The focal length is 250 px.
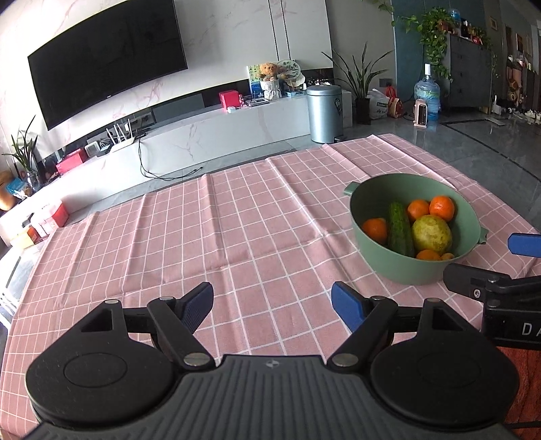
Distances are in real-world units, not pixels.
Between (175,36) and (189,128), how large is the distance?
2.308 ft

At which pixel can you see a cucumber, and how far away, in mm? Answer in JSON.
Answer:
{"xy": [399, 225], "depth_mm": 329}

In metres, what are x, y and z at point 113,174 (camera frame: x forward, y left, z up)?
(1.560, 1.154, 0.376)

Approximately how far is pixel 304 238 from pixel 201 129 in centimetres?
149.6

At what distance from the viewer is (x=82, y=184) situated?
1495 mm

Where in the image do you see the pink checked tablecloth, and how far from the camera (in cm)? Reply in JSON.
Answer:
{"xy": [236, 229], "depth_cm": 45.5}

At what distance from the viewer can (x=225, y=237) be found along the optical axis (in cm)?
44.2

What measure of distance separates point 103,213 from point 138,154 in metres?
1.161

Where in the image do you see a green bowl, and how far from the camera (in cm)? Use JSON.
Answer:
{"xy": [378, 257], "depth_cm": 28.2}

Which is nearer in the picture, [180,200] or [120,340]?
[120,340]

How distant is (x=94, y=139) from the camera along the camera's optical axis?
1.571 metres

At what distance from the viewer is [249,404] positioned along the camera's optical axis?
0.042m

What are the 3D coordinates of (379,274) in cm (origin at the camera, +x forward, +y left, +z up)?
(33.2, -15.3, -6.8)

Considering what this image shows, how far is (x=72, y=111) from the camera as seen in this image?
1289 millimetres

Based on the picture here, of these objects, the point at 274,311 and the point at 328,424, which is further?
the point at 274,311

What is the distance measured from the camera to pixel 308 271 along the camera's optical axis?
35.8 centimetres

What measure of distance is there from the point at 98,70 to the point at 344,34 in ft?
6.576

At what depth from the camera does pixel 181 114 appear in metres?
1.769

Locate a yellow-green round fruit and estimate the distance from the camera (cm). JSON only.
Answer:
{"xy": [432, 234], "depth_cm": 29.7}

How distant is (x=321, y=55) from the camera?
5.737 ft

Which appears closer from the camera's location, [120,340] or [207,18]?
[120,340]
